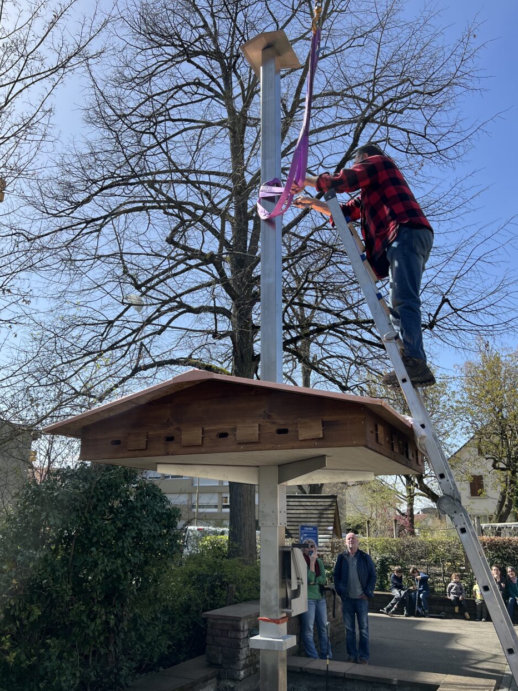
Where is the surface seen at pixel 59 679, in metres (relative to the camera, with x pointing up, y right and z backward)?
(-2.85, -1.70, -4.98)

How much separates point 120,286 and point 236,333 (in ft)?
7.49

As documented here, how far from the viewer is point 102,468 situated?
6.18m

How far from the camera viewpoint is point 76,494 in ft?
18.9

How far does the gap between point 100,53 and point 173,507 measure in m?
5.37

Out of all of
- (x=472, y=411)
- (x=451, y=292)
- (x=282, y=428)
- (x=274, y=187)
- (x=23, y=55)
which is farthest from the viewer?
(x=472, y=411)

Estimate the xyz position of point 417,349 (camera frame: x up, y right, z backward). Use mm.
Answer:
(-25, 1006, -3715)

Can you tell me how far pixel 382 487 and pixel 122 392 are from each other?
73.2ft

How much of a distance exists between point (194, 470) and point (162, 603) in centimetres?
308

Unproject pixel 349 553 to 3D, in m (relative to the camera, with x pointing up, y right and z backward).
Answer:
(-3.52, 1.54, -9.89)

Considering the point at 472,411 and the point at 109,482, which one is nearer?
the point at 109,482

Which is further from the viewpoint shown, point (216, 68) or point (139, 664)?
point (216, 68)

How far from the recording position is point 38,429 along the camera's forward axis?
22.4 ft

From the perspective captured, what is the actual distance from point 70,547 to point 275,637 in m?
2.81

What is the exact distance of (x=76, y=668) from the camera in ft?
17.2

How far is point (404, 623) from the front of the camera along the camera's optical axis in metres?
14.2

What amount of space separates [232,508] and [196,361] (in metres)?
2.94

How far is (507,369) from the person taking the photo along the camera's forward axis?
26.3m

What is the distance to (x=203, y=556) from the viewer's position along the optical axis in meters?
9.62

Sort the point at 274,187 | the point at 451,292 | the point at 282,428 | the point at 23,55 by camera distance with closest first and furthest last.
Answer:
the point at 282,428, the point at 274,187, the point at 23,55, the point at 451,292

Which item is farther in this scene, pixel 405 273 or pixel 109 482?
pixel 109 482

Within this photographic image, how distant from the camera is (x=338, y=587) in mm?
9817

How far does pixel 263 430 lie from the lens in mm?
3428
